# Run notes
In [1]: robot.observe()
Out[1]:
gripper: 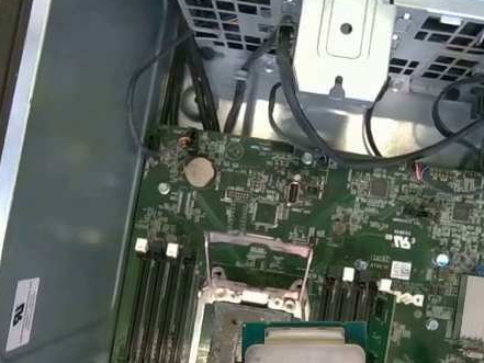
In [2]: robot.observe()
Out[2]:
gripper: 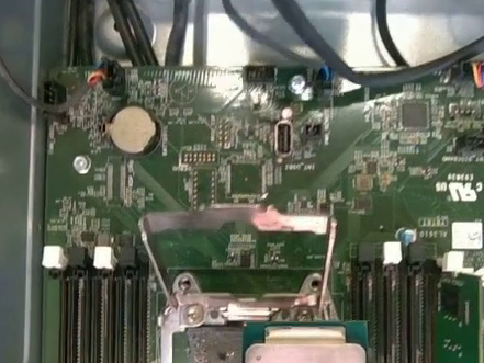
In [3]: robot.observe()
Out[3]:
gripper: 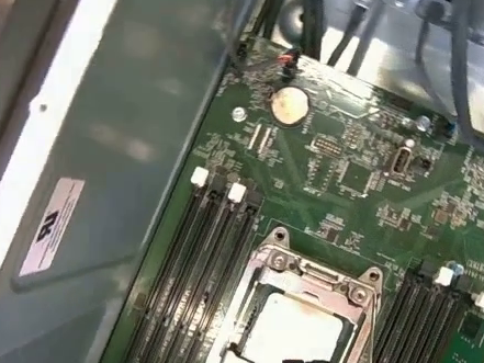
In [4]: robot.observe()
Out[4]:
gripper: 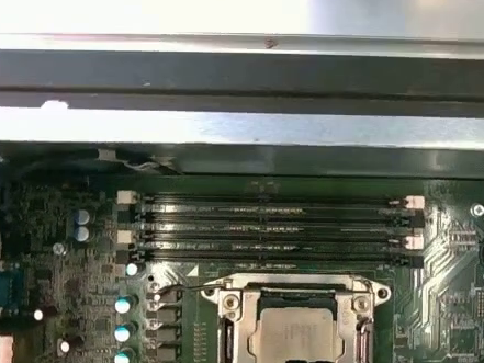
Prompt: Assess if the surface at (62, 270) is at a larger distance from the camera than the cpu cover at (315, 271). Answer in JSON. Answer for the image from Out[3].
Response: {"answer": false}

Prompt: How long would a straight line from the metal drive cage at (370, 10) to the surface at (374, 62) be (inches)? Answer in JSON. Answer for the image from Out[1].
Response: {"answer_in": 1.1}

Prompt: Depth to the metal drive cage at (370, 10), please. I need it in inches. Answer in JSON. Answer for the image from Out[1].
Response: {"answer_in": 8.8}

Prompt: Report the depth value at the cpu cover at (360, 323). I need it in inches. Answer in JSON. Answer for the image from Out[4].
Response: {"answer_in": 8.8}

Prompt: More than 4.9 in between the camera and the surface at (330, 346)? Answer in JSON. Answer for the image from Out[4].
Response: {"answer": true}

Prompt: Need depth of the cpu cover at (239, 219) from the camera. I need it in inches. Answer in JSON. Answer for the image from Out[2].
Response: {"answer_in": 7.5}

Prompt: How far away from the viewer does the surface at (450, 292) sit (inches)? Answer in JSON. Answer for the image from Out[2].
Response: {"answer_in": 6.3}

